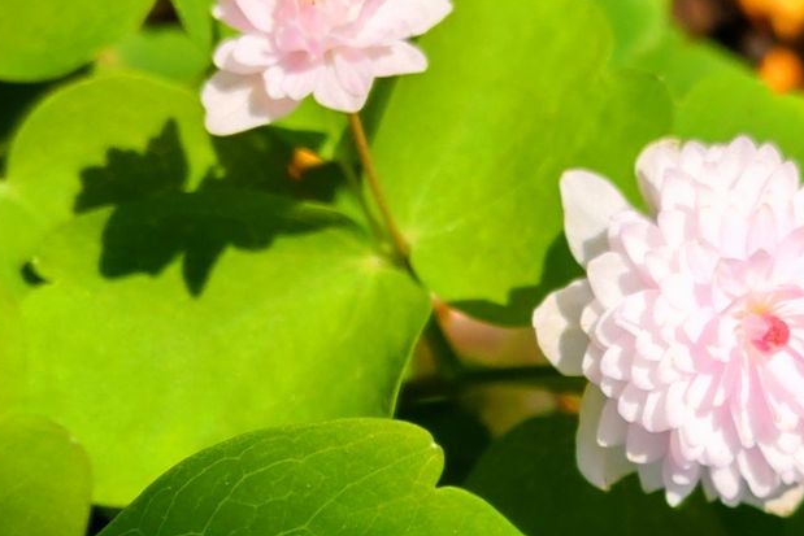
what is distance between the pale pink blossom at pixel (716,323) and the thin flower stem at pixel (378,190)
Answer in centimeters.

~2.1 centimeters

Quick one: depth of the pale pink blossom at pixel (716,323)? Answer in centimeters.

Looks like 10.2 centimeters.

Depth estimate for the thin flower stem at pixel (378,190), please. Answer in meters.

0.114 meters from the camera.

